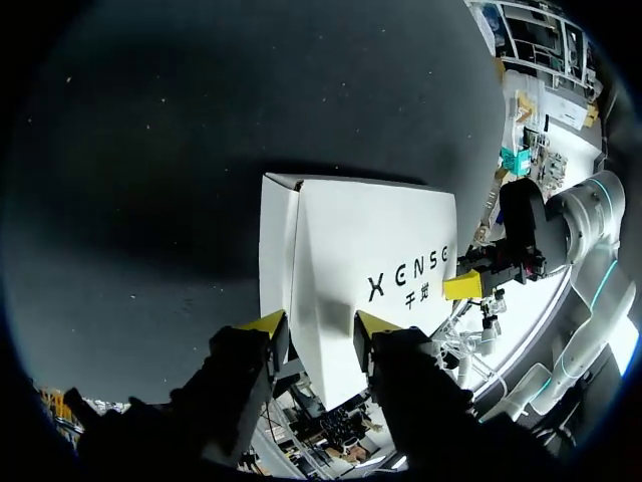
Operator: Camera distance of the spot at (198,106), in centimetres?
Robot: around 7.9cm
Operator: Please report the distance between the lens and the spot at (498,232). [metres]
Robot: around 2.972m
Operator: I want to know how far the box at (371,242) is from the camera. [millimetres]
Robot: around 127mm
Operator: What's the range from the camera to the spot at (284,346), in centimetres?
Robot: around 10.4cm
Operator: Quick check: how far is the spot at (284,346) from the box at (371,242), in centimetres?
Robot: around 8.0cm
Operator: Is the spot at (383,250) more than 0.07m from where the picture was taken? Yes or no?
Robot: yes
